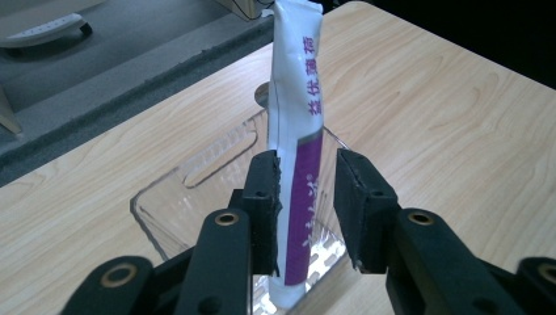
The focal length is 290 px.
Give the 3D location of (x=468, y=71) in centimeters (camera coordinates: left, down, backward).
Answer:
(-24.1, -10.9, -35.7)

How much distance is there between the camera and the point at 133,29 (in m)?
1.531

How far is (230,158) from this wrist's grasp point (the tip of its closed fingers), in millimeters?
74

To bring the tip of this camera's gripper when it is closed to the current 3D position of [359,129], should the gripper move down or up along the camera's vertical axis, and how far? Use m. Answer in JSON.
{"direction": "up", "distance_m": 0.038}

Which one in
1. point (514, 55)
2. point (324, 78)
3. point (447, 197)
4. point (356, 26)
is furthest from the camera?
point (514, 55)

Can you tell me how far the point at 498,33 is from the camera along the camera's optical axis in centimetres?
97.1

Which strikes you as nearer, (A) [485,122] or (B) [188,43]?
(A) [485,122]

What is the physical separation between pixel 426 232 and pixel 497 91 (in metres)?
0.366

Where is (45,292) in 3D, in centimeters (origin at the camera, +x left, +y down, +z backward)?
(18.8, 10.8, -22.8)

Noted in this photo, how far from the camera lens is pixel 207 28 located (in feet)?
4.973

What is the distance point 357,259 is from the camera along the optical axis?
3.19 inches

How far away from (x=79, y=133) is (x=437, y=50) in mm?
1260

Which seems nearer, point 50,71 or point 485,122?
point 485,122

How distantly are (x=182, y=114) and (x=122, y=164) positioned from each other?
0.278 ft

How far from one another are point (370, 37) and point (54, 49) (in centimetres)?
170.2

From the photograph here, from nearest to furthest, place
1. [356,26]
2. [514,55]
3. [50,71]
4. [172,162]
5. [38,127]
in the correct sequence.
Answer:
[172,162], [356,26], [514,55], [38,127], [50,71]

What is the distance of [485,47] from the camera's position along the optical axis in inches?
40.58

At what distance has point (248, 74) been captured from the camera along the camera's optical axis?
367 millimetres

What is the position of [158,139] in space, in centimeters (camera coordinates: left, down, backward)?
(13.2, -2.0, -31.1)

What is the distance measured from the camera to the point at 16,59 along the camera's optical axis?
4.633 feet

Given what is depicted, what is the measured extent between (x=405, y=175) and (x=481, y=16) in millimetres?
1044

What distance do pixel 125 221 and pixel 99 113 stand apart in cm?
113.8

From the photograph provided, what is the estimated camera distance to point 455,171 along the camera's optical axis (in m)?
0.276

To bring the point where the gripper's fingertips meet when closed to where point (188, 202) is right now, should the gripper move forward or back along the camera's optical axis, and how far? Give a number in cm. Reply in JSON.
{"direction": "forward", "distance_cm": 6.0}

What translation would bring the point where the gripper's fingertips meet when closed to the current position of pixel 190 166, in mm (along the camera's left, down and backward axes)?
(58, -3, -44)

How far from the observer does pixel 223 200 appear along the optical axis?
200 millimetres

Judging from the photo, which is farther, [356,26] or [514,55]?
[514,55]
